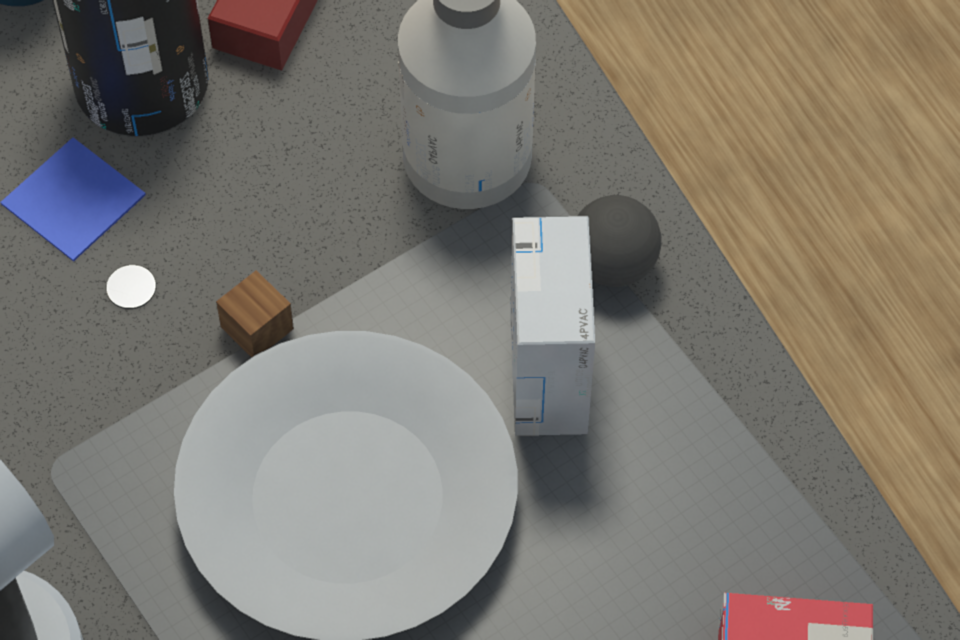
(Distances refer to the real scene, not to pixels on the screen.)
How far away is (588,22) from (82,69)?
3.764 ft

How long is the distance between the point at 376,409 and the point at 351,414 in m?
0.01

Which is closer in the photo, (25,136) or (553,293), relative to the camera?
(553,293)

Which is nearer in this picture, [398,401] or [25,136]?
[398,401]

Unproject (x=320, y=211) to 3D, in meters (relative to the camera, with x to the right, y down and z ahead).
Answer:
(-0.076, -0.052, 1.239)

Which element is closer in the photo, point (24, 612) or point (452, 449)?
point (24, 612)

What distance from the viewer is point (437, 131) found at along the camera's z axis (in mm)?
1185

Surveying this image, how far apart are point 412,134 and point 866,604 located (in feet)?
0.99

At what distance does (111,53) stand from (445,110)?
159 millimetres

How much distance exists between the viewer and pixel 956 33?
7.592ft

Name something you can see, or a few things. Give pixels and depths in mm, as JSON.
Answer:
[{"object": "block", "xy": [255, 314], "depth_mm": 1182}, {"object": "plate", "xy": [345, 485], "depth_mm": 1162}]

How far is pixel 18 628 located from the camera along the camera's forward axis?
1.05 metres

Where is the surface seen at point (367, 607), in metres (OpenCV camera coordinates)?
(-0.049, 0.125, 1.124)

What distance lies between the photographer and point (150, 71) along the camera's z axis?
47.64 inches

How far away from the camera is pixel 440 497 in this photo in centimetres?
115.9

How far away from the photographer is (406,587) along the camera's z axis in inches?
44.54

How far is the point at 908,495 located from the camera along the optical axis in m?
2.09

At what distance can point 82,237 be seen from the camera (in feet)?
4.03
